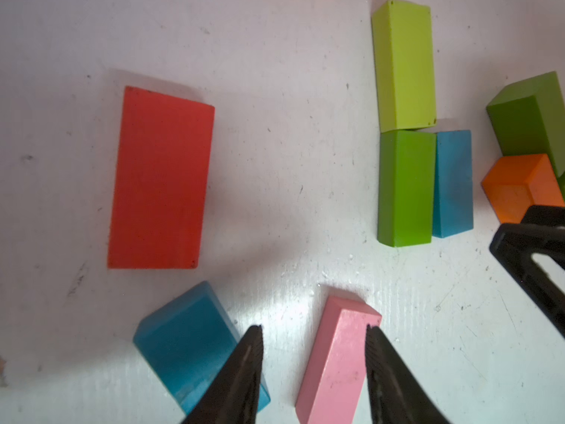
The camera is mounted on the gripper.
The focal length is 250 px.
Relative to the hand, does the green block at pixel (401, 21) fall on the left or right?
Relative to my fingers, the green block at pixel (401, 21) is on my right.
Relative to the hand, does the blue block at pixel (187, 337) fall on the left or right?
Relative to my fingers, the blue block at pixel (187, 337) is on my left.
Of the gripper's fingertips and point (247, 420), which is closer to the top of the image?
The gripper's fingertips are nearer the top of the image than point (247, 420).
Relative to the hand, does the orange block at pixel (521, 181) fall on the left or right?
Relative to my fingers, the orange block at pixel (521, 181) is on my right.
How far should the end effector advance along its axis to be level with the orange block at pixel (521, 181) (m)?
Projected onto the approach axis, the distance from the fingertips to the orange block at pixel (521, 181) comes to 0.088 m.
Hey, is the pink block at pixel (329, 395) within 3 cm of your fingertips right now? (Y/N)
N
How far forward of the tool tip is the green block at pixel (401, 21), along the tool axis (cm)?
The gripper's remaining advance to be level with the green block at pixel (401, 21) is 9.2 cm.
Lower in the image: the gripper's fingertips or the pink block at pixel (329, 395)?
The pink block at pixel (329, 395) is lower in the image.
